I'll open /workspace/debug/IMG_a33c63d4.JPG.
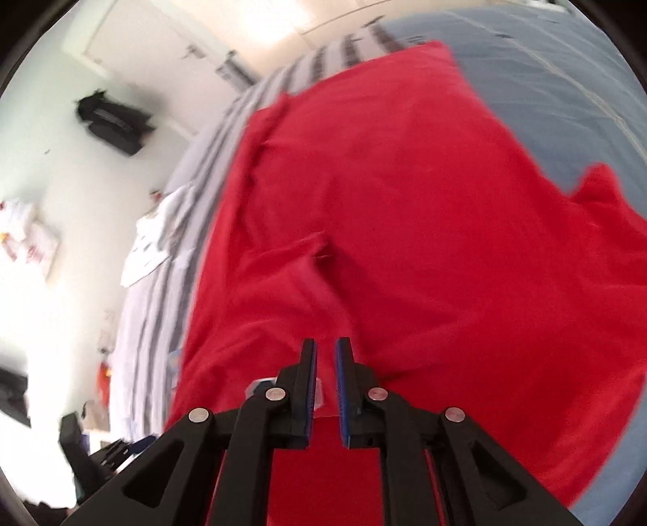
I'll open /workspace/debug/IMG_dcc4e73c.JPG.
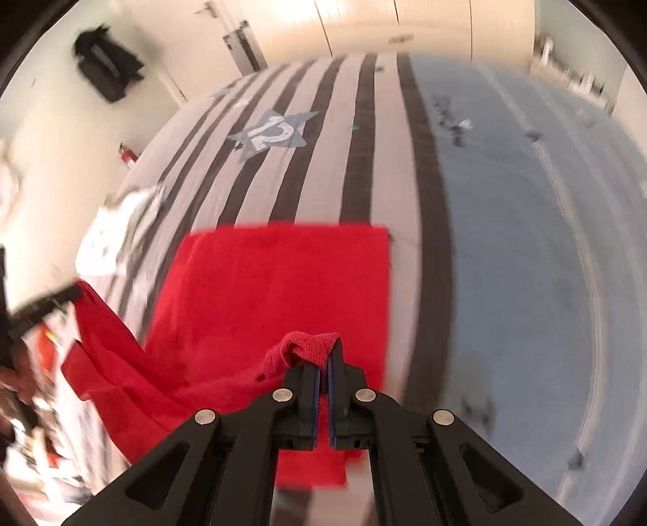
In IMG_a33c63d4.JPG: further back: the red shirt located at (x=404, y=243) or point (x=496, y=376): The red shirt located at (x=404, y=243)
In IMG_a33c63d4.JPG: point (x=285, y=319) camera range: 8.6 inches
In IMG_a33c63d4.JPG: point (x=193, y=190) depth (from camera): 22.0 inches
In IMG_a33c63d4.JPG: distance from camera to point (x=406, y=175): 8.3 inches
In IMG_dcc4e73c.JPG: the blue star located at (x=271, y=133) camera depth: 16.7 inches
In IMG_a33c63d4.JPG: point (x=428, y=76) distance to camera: 9.8 inches
